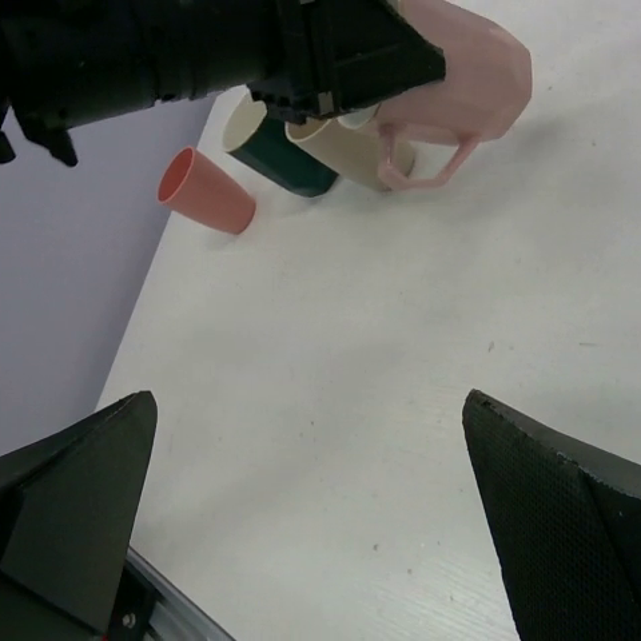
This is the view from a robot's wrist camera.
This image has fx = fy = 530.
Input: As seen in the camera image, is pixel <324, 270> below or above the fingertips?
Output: above
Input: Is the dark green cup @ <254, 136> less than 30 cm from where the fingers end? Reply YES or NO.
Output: NO
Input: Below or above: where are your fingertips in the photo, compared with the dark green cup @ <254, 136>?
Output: below
